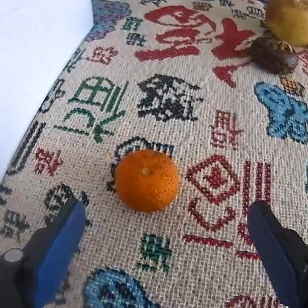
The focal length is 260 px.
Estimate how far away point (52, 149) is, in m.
0.152
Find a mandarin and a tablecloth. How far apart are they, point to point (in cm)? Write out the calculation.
Mandarin: at (146, 180), depth ≈ 12.0 cm
Tablecloth: at (211, 117), depth ≈ 17.5 cm
Difference in the image plane ≈ 5.2 cm
Depth difference = 17.5 - 12.0 = 5.5 cm
Straight-line distance = sqrt(difference in the image plane^2 + depth difference^2) = sqrt(5.2^2 + 5.5^2) = 7.6 cm
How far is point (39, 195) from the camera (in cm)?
13.3
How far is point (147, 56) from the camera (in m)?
0.212
